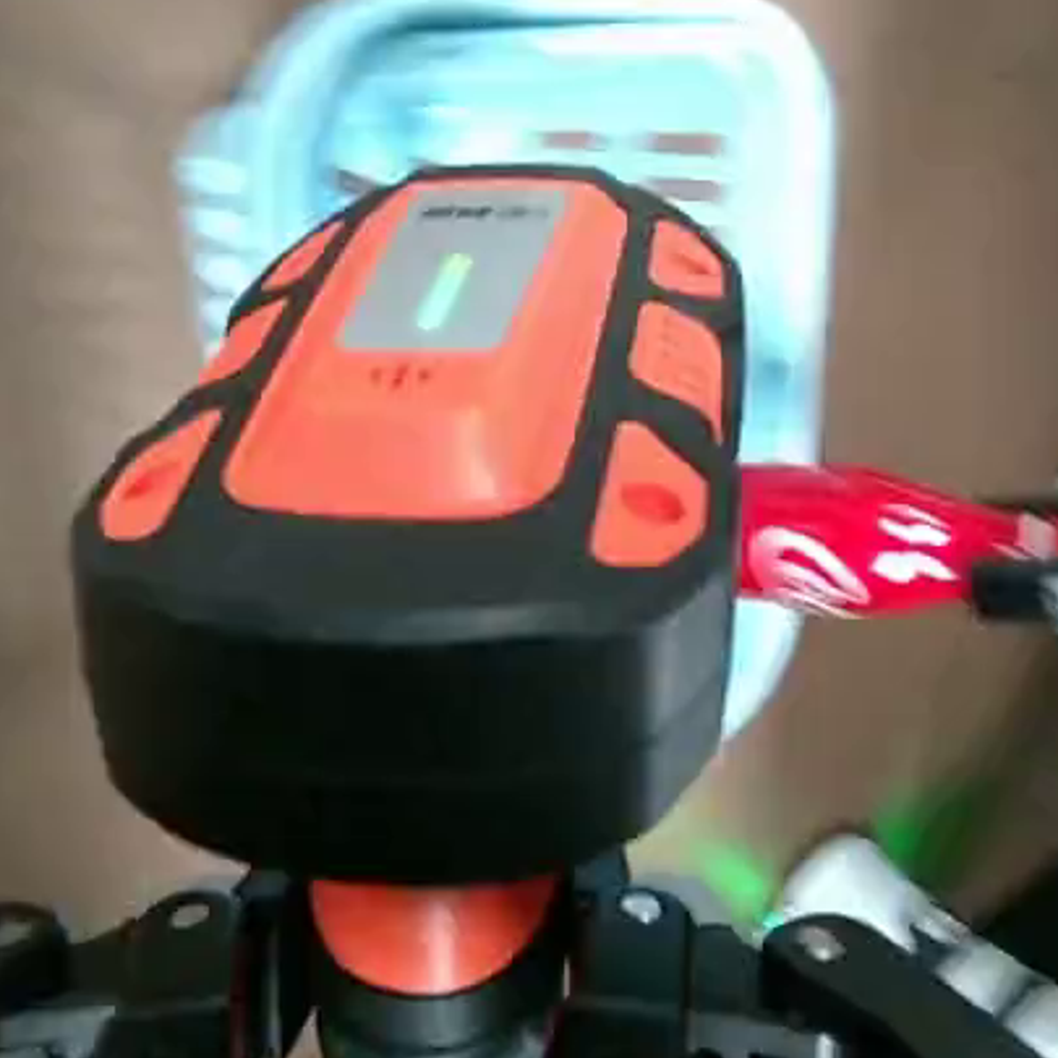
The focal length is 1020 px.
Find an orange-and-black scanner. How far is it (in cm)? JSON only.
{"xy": [403, 581], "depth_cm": 8.0}
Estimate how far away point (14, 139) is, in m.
0.393
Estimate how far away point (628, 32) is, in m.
0.349
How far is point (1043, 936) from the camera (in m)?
1.251
